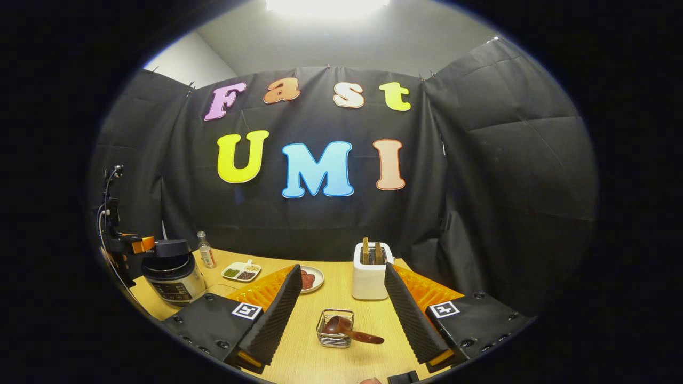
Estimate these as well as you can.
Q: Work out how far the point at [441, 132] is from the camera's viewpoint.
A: Roughly 84 cm.
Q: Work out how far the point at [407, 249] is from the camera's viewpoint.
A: Roughly 94 cm.
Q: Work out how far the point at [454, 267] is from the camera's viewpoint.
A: Roughly 63 cm.
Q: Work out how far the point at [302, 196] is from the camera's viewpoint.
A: Roughly 86 cm.
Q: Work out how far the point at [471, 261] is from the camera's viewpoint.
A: Roughly 58 cm.
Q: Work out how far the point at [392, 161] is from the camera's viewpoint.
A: Roughly 91 cm.
